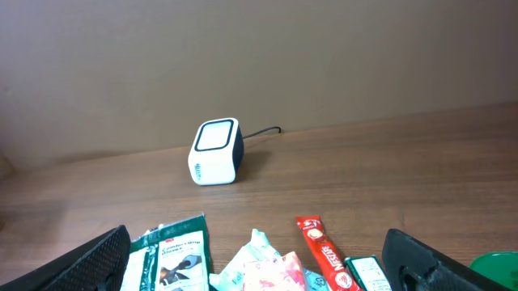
[INFO] fingertips to the teal packet near column 167, row 266 along approach axis: 16 cm
[INFO] fingertip-to-red coffee stick near column 337, row 274 displacement: 7 cm right; 14 cm down; 10 cm forward
[INFO] TCP correction for the teal packet near column 167, row 266: 11 cm left; 20 cm down
